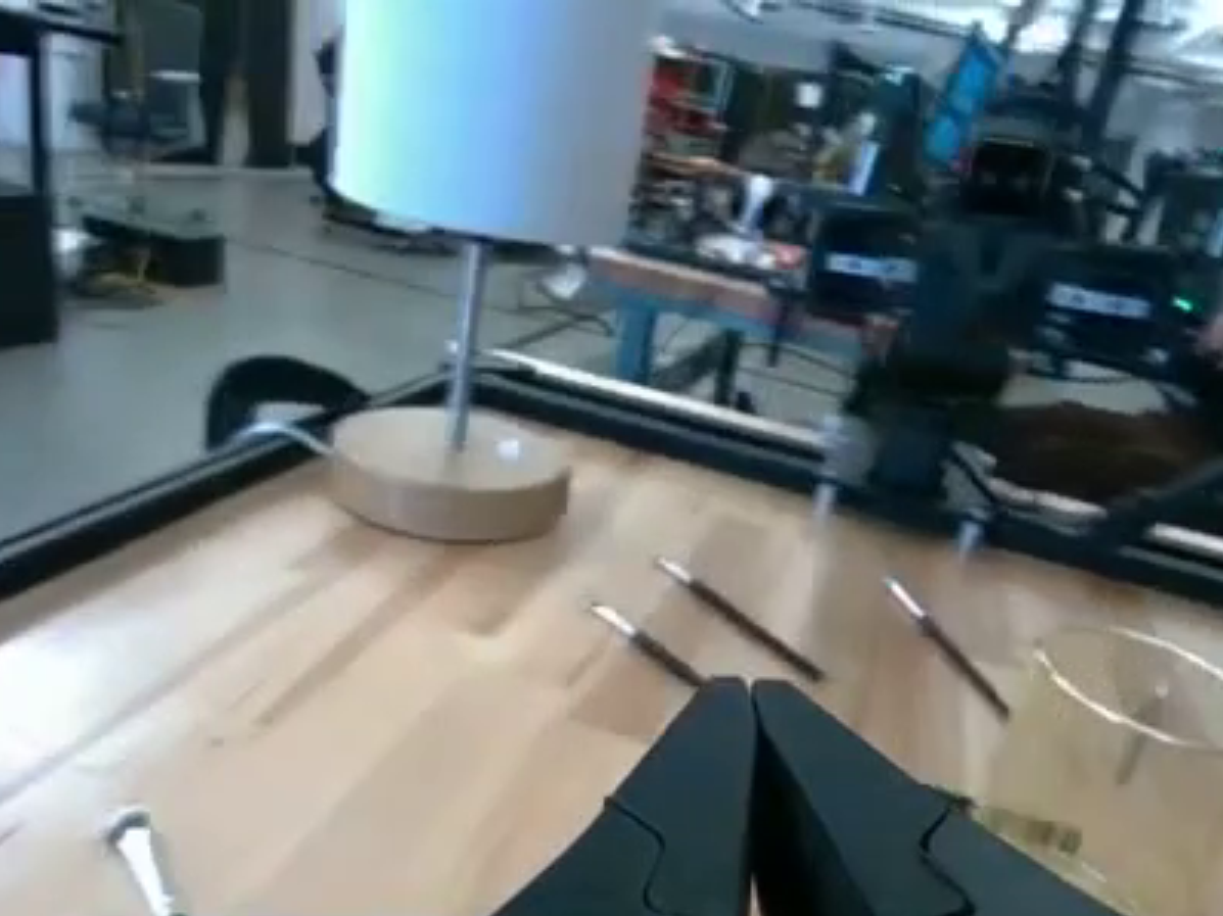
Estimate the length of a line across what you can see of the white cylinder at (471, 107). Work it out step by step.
Real size ≈ 14.7 cm
Endpoints: (341, 94), (640, 126)
Apparent size = √((640 - 341)² + (126 - 94)²) = 301 px
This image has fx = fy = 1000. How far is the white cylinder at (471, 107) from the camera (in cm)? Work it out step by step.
Depth = focal length × real size / apparent size = 1000 × 14.7 / 301 = 48.8 cm
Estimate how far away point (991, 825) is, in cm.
34.9
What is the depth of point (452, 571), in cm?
52.2
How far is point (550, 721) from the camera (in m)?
0.415
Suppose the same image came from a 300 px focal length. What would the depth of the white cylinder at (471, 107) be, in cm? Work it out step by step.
Depth = focal length × real size / apparent size = 300 × 14.7 / 301 = 14.7 cm
